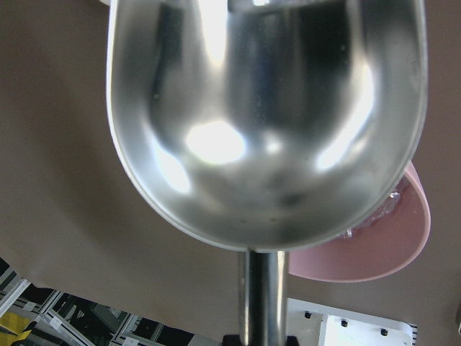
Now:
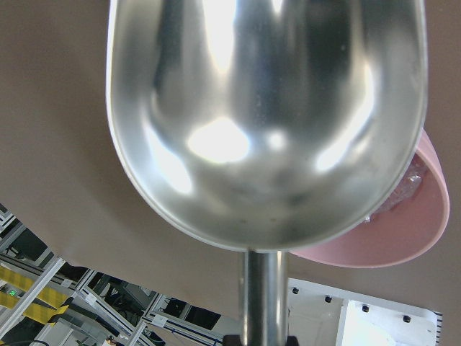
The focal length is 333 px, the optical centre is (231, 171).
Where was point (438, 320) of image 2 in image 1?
[413, 332]
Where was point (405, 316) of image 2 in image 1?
[382, 330]
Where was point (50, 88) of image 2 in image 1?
[26, 101]
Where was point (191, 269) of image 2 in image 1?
[168, 288]
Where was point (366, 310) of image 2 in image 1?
[345, 324]
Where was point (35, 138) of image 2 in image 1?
[5, 152]
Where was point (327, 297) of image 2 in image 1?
[306, 313]
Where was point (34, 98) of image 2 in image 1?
[7, 111]
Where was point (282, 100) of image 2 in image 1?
moved
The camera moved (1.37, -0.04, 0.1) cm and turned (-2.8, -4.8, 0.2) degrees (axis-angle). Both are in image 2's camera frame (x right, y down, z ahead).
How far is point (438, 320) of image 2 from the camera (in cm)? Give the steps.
In image 1: (413, 332)
Lens distortion: small
Without the rotation = (413, 332) rotated by (2.8, 4.8, -0.2) degrees = (447, 319)
Shift in x = 447 - 438 = 9 px, too small to triangulate
Depth ≈ 50.1 cm
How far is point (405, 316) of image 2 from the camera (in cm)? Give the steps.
In image 1: (382, 330)
Lens distortion: small
Without the rotation = (382, 330) rotated by (2.8, 4.8, -0.2) degrees = (414, 316)
Shift in x = 414 - 405 = 9 px, too small to triangulate
Depth ≈ 50.1 cm
